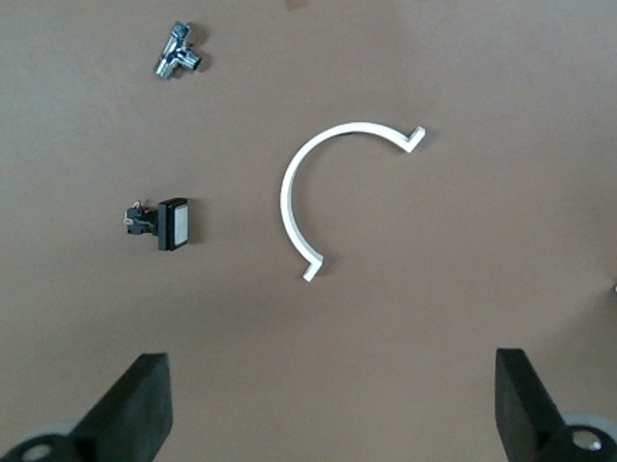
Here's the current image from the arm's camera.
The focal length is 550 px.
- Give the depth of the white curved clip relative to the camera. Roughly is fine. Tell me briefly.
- It's about 571 mm away.
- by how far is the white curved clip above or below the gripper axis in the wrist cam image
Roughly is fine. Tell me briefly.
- Just 54 mm up.
